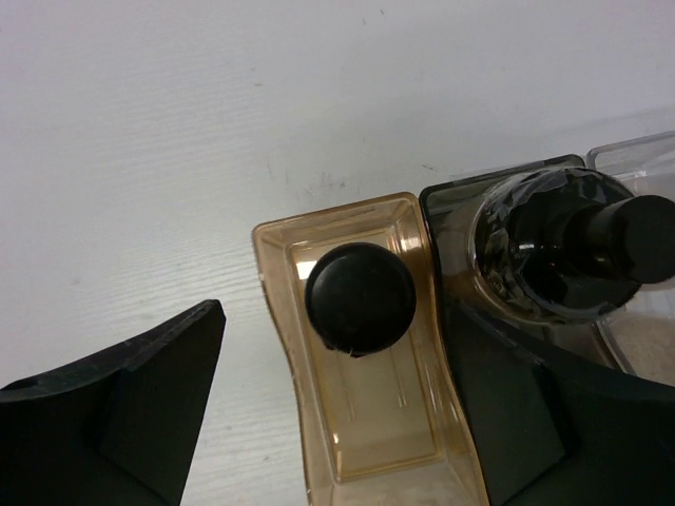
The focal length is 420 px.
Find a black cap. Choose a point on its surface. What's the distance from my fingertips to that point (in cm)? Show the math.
Where the fingertips would meet: pixel (333, 309), depth ≈ 14.9 cm
Black cap: pixel (360, 290), depth ≈ 15.0 cm
Forward = object depth − fingertip depth = 15.0 − 14.9 = 0.1 cm
Right of the fingertips ≈ 0.9 cm
Down from the fingertips ≈ -0.7 cm
Distance = √(forward² + right² + down²) = √(0.1² + 0.9² + (-0.7)²) = 1.1 cm
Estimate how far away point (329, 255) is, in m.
0.153
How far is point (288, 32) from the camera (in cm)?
26.7
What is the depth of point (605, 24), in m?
0.262
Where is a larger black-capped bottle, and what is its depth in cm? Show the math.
Position in the image: (556, 245)
Edges: (555, 169), (555, 323)
Apparent span = 323 − 169 = 154 px
Actual span ≈ 5.5 cm
Depth = focal length × actual span ÷ apparent span = 420 × 5.5 ÷ 154 = 15.0 cm
